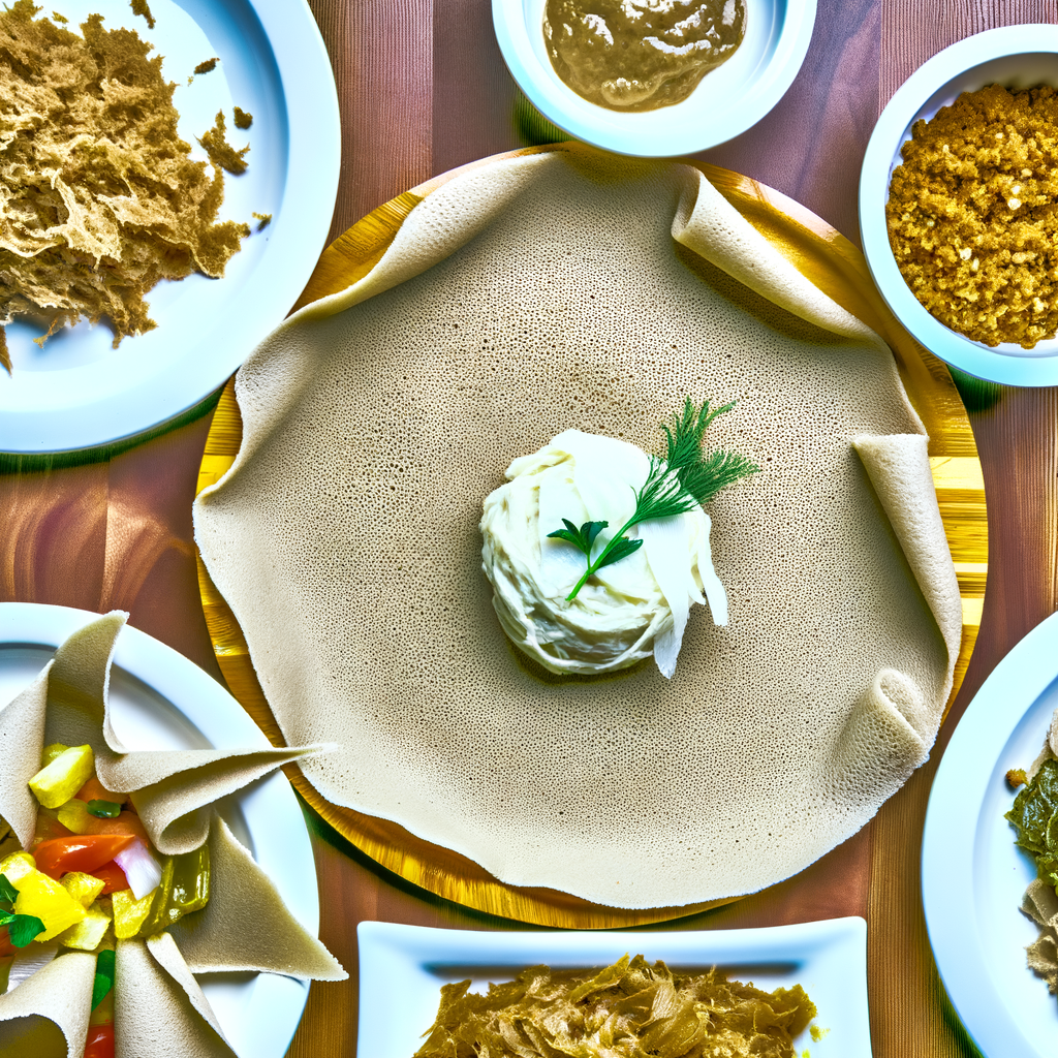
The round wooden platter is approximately 34.2 cm in width.
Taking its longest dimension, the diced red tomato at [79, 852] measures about 4.2 cm.
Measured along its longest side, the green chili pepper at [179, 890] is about 4.6 cm.
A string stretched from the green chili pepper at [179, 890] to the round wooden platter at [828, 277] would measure 39.1 cm.
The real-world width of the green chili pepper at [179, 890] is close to 2.2 cm.
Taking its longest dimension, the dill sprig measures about 11.1 cm.
